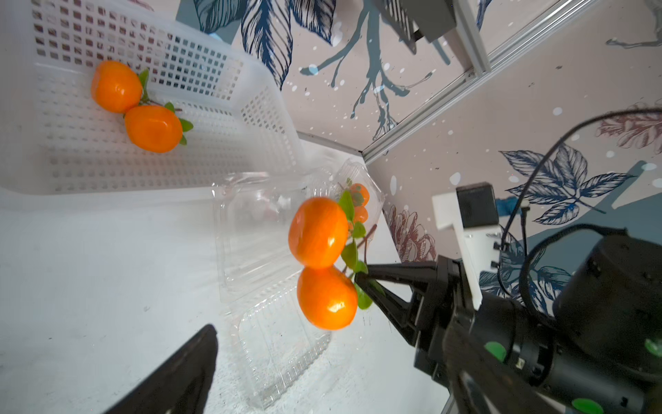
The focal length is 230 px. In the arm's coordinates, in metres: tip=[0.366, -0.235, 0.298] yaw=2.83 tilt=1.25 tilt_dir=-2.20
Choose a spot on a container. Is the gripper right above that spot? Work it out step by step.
Container: pixel (67, 150)
Going straight down, the gripper lands at: (154, 372)
Error right in the image ≈ -0.175 m
Error up in the image ≈ 0.199 m
Image right, in the arm's axes = (cos(yaw), sin(yaw)) = (cos(2.83), sin(2.83)) = (-0.952, 0.307)
Image up, in the arm's axes = (-sin(yaw), cos(yaw)) = (-0.307, -0.952)
Move = error right × image right + error up × image up = -0.175 × (-0.952, 0.307) + 0.199 × (-0.307, -0.952) = (0.106, -0.243) m
Target = tip + move = (0.366, -0.235) + (0.106, -0.243) = (0.472, -0.478) m
Distance to move = √(0.106² + (-0.243)²) = 0.265 m
Lined up (within 0.02 m)? 0.265 ≥ 0.02, so no
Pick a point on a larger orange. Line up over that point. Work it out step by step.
Larger orange: pixel (327, 296)
Going straight down, the gripper lands at: (154, 372)
Error right in the image ≈ 0.069 m
Error up in the image ≈ 0.045 m
Image right, in the arm's axes = (cos(yaw), sin(yaw)) = (cos(2.83), sin(2.83)) = (-0.952, 0.307)
Image up, in the arm's axes = (-sin(yaw), cos(yaw)) = (-0.307, -0.952)
Move = error right × image right + error up × image up = 0.069 × (-0.952, 0.307) + 0.045 × (-0.307, -0.952) = (-0.080, -0.022) m
Target = tip + move = (0.366, -0.235) + (-0.080, -0.022) = (0.286, -0.257) m
Distance to move = √((-0.080)² + (-0.022)²) = 0.083 m
Lined up to begin with (within 0.02 m)? 0.083 ≥ 0.02, so no
